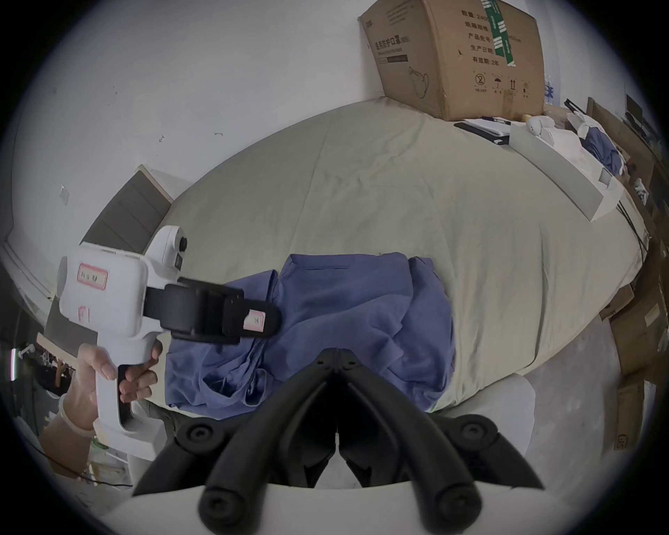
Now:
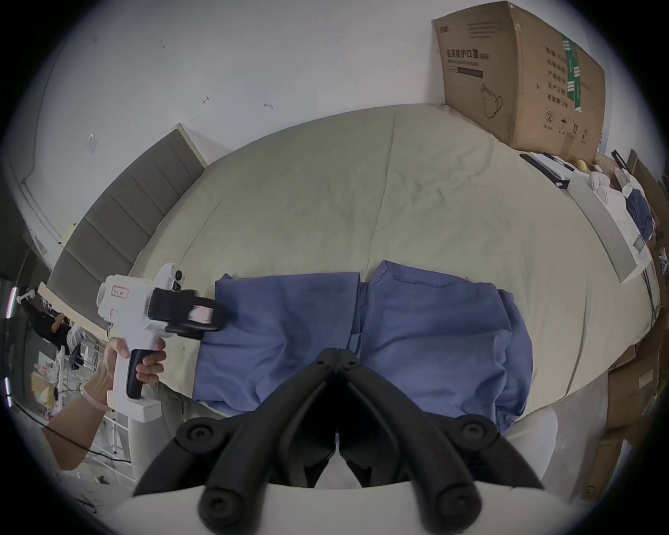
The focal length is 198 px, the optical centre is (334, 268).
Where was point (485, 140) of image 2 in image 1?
[417, 120]
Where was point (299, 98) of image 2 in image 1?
[245, 121]
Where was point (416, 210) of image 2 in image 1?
[334, 202]
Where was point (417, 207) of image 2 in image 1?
[335, 199]
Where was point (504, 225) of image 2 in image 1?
[427, 194]
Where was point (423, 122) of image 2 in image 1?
[357, 119]
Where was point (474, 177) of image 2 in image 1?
[397, 157]
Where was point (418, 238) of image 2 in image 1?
[333, 227]
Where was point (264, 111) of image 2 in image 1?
[215, 140]
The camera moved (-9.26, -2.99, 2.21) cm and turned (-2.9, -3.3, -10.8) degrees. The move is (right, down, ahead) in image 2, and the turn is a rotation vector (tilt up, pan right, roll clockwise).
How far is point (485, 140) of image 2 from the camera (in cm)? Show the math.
In image 1: (417, 120)
Lens distortion: too large to triangulate
Depth ≈ 39.2 cm
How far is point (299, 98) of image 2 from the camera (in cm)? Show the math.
In image 1: (245, 121)
Lens distortion: too large to triangulate
Depth ≈ 75.8 cm
